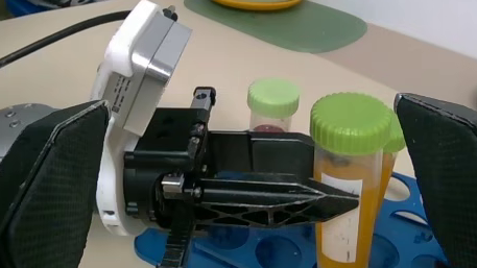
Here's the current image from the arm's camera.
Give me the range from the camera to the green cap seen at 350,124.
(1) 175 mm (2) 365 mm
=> (1) 175 mm
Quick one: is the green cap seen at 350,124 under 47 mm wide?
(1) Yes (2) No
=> (1) Yes
